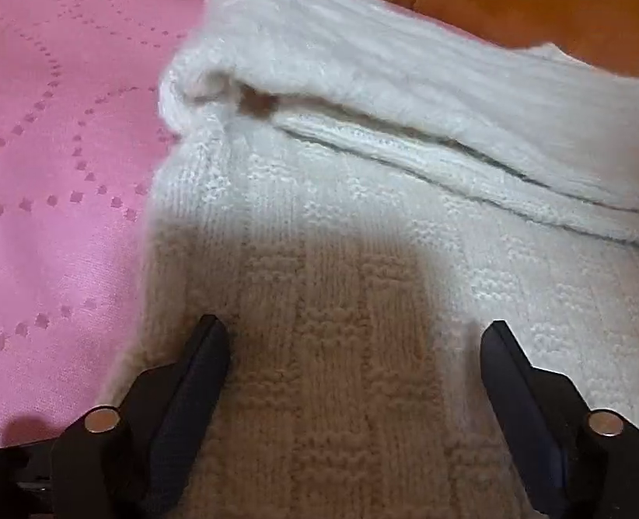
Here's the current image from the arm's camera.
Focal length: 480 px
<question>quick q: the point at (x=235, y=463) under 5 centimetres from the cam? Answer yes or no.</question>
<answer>No.</answer>
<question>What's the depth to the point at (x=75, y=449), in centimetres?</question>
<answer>Its depth is about 7.1 centimetres.</answer>
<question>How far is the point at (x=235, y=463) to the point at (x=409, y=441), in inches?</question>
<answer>My estimate is 1.8 inches.</answer>
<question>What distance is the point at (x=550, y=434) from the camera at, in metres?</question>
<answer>Roughly 0.077 metres.</answer>
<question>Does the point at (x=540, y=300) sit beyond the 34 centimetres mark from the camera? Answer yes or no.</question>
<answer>No.</answer>
